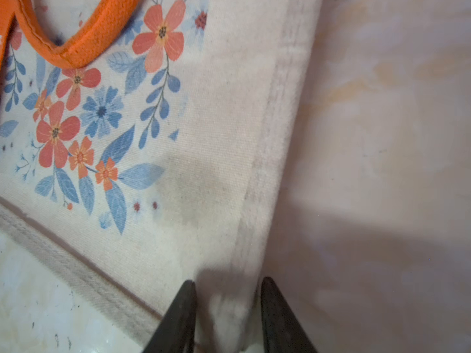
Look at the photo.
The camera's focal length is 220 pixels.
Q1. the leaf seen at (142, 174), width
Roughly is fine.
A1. roughly 14 mm

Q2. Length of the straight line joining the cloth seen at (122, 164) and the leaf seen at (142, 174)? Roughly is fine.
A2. It comes to 17 mm.

